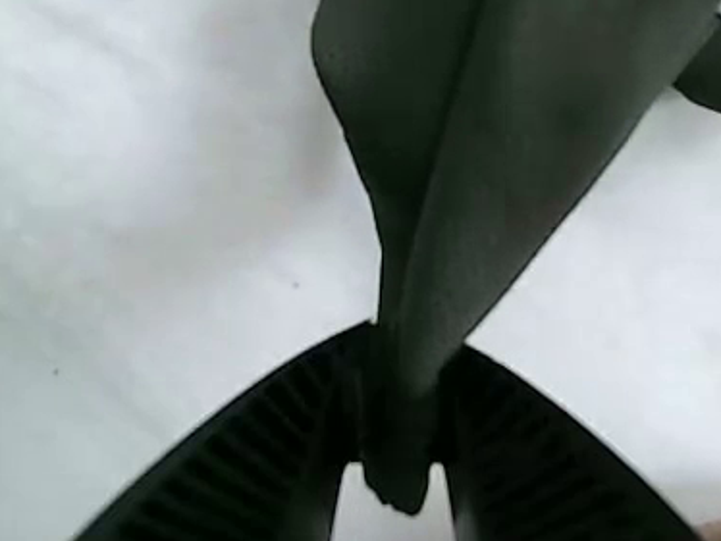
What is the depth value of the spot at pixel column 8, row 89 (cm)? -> 16.4 cm.
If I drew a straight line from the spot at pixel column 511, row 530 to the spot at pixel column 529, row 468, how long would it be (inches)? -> Just about 0.4 in.
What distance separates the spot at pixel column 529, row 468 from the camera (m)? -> Around 0.100 m.
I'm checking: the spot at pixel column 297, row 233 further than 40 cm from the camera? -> No
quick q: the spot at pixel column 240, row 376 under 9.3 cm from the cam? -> No
